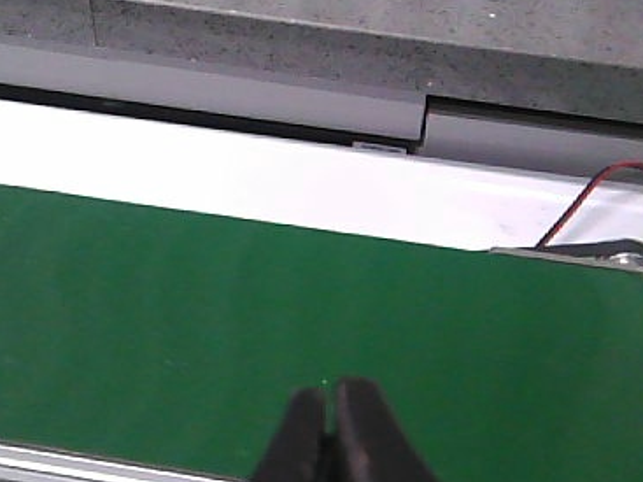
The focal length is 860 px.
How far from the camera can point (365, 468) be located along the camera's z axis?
8.9 centimetres

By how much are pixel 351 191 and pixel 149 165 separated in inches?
5.40

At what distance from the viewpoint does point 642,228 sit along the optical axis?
21.78 inches

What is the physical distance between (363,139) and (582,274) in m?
0.245

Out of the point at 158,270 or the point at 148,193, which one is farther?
the point at 148,193

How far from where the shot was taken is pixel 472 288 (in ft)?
1.306

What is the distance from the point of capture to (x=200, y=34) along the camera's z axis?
1.841 feet

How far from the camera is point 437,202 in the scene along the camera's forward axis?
0.565 metres

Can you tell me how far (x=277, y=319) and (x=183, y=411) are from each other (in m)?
0.062

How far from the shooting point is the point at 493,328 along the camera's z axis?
37.9cm

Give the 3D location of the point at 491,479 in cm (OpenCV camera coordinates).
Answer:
(6.2, 8.7, 31.8)

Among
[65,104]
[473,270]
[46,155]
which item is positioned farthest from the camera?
[65,104]

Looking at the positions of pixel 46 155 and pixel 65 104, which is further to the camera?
pixel 65 104

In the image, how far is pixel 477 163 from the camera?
0.611m

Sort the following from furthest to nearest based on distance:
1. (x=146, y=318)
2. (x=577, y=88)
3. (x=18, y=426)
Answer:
(x=577, y=88) > (x=146, y=318) > (x=18, y=426)

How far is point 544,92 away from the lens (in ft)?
1.793

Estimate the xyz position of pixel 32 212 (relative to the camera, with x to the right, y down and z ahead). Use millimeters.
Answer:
(-141, -14, 423)

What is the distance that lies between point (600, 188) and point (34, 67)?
404 mm

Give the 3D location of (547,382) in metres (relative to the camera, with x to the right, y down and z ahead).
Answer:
(0.093, 0.058, 0.355)

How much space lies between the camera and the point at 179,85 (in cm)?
60.8

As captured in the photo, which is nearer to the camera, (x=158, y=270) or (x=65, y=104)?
(x=158, y=270)

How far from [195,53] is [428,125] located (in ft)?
0.550

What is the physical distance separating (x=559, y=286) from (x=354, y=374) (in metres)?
0.113
